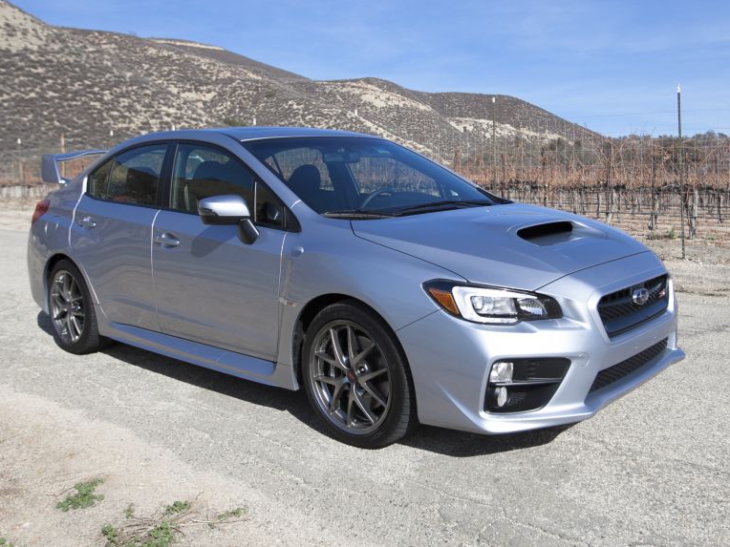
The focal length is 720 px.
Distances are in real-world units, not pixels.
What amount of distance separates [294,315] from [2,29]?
250ft

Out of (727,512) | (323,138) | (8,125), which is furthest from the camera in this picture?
(8,125)

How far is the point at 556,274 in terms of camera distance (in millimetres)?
3152

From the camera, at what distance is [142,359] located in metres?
5.42

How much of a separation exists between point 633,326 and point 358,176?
1863 millimetres

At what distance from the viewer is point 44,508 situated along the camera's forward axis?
319 centimetres

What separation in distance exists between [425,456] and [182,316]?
1.79 m

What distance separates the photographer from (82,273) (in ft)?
17.5

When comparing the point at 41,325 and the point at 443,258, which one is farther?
the point at 41,325

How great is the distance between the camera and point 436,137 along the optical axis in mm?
68423

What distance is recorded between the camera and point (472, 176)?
2639 cm

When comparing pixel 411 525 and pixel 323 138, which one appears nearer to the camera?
pixel 411 525

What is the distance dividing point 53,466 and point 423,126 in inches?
2913

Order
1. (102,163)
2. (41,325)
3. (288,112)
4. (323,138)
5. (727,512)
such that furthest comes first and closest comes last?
(288,112), (41,325), (102,163), (323,138), (727,512)

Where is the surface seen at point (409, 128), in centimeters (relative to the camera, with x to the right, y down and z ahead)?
(468, -1523, 7448)

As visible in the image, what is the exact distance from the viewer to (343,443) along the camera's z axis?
3.65 m

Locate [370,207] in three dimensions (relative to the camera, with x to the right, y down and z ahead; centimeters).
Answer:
(3, -37, 401)

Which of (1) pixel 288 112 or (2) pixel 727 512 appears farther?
(1) pixel 288 112

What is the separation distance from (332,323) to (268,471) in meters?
0.74

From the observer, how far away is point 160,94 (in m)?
70.9

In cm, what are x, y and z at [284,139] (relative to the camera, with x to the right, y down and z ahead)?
(-49, -83, 446)

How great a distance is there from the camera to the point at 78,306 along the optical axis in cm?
550

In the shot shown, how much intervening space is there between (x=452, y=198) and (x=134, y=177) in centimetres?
223
